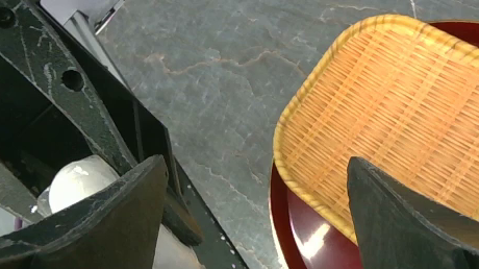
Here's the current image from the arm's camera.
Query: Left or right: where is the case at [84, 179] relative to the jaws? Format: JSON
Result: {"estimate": "left"}
